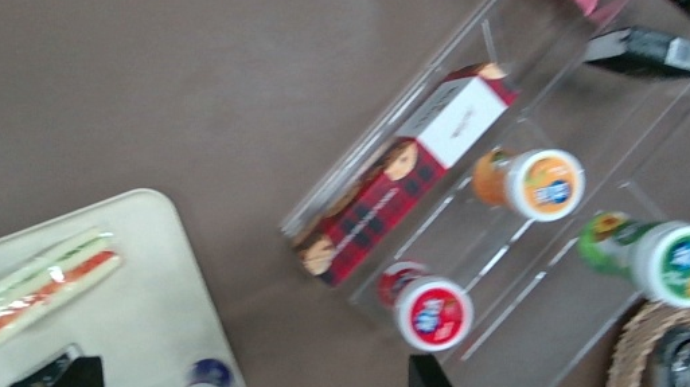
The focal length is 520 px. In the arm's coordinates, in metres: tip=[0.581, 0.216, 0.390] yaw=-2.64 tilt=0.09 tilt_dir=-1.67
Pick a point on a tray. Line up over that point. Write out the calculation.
Tray: pixel (147, 316)
Spot straight below the gripper: (269, 211)
Offset right in the picture ≈ -0.131 m
Offset up in the picture ≈ -0.107 m
Picture right, in the arm's axes = (cos(yaw), sin(yaw)) = (cos(-2.64), sin(-2.64)) = (-0.877, -0.481)
Picture up, in the arm's axes = (-sin(yaw), cos(yaw)) = (0.481, -0.877)
Move = offset right × picture right + offset up × picture up = -0.131 × (-0.877, -0.481) + (-0.107) × (0.481, -0.877) = (0.063, 0.157) m
Target = tip + move = (0.581, 0.216) + (0.063, 0.157) = (0.644, 0.373) m
Distance to move = √(0.063² + 0.157²) = 0.169 m
Lined up before moving (within 0.02 m)? 0.169 ≥ 0.02, so no
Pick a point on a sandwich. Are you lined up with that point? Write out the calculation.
Sandwich: pixel (41, 289)
Spot straight below the gripper: (269, 211)
Offset right in the picture ≈ -0.211 m
Offset up in the picture ≈ -0.059 m
Picture right, in the arm's axes = (cos(yaw), sin(yaw)) = (cos(-2.64), sin(-2.64)) = (-0.877, -0.481)
Picture up, in the arm's axes = (-sin(yaw), cos(yaw)) = (0.481, -0.877)
Move = offset right × picture right + offset up × picture up = -0.211 × (-0.877, -0.481) + (-0.059) × (0.481, -0.877) = (0.157, 0.153) m
Target = tip + move = (0.581, 0.216) + (0.157, 0.153) = (0.738, 0.369) m
Distance to move = √(0.157² + 0.153²) = 0.219 m
Lined up (within 0.02 m)? 0.219 ≥ 0.02, so no
